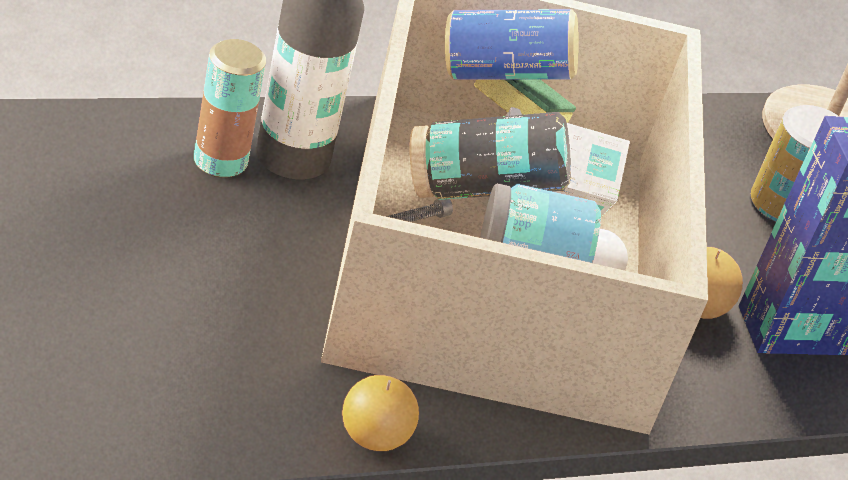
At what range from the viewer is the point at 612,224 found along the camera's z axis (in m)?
1.763

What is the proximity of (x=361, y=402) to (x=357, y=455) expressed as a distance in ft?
0.174

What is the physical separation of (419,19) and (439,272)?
0.391 metres

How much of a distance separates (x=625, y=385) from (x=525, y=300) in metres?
0.129

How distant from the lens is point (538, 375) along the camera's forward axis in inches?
60.13

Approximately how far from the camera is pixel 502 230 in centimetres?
153.2

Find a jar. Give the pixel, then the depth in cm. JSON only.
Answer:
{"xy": [490, 155], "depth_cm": 160.5}

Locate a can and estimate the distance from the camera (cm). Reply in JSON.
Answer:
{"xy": [511, 44], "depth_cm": 164.5}

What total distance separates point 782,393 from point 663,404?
125 mm

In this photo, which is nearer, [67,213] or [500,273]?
[500,273]

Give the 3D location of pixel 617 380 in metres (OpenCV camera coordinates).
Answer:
(0.168, 0.122, 1.521)

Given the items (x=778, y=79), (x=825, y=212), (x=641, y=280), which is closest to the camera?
(x=641, y=280)

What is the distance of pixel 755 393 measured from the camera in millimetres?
1628

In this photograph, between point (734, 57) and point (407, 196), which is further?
point (734, 57)

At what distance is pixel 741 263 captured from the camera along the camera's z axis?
1764 millimetres

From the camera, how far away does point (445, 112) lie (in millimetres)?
1834

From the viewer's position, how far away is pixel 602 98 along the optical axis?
5.909ft

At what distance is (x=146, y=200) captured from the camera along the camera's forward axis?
5.423 ft

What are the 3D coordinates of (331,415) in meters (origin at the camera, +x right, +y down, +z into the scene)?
(-0.079, 0.151, 1.501)
